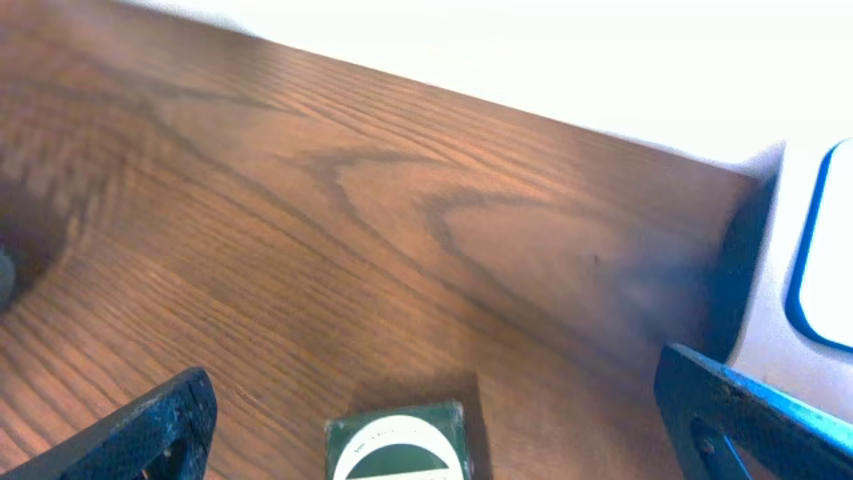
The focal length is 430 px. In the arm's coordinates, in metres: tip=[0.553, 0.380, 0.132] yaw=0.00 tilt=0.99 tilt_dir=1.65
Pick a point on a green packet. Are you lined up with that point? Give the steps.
Green packet: at (401, 444)
Where the gripper would land if lowered vertically: (451, 451)
Error right in the picture ≈ -0.022 m
Error up in the picture ≈ 0.002 m
Picture right, in the arm's axes = (cos(yaw), sin(yaw)) = (cos(0.00), sin(0.00)) = (1.000, 0.000)
Picture up, in the arm's axes = (-sin(yaw), cos(yaw)) = (0.000, 1.000)
Move = error right × picture right + error up × picture up = -0.022 × (1.000, 0.000) + 0.002 × (0.000, 1.000) = (-0.022, 0.002) m
Target = tip + move = (0.553, 0.380) + (-0.022, 0.002) = (0.531, 0.382) m
Distance to move = √((-0.022)² + 0.002²) = 0.022 m
Lined up (within 0.02 m)? 0.022 ≥ 0.02, so no
